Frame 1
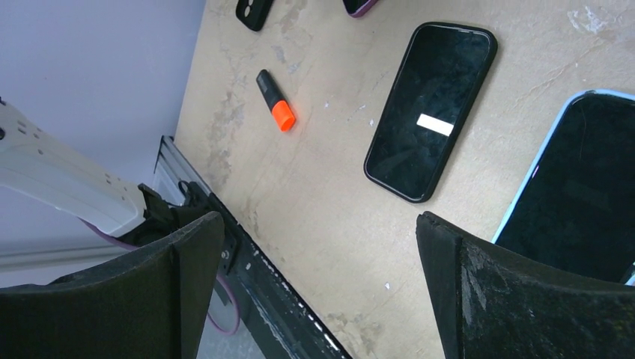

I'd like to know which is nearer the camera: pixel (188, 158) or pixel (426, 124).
pixel (426, 124)

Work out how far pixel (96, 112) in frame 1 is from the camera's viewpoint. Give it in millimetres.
627

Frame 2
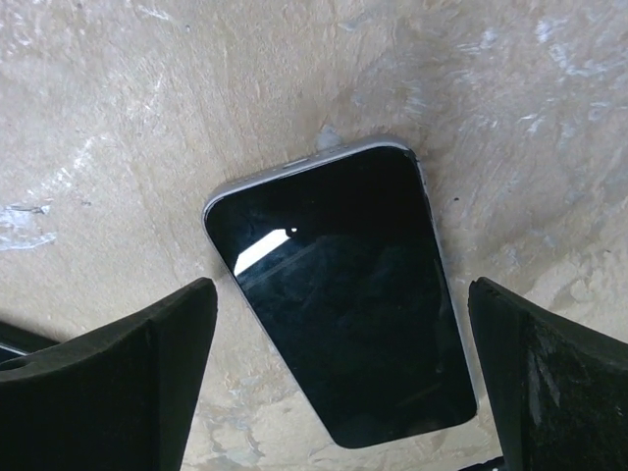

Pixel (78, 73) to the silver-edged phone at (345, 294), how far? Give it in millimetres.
105

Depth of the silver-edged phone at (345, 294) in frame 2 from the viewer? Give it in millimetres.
154

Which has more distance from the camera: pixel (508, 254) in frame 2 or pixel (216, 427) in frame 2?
pixel (216, 427) in frame 2

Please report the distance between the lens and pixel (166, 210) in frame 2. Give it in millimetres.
143

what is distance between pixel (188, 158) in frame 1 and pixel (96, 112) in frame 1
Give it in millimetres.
197

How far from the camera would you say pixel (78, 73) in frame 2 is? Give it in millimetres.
120

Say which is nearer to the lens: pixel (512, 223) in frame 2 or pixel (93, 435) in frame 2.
pixel (93, 435) in frame 2

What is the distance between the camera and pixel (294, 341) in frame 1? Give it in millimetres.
407

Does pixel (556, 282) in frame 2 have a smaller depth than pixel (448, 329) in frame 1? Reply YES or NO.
NO

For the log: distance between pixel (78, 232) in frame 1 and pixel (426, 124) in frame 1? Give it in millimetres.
798

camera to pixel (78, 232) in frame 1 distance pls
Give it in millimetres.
726

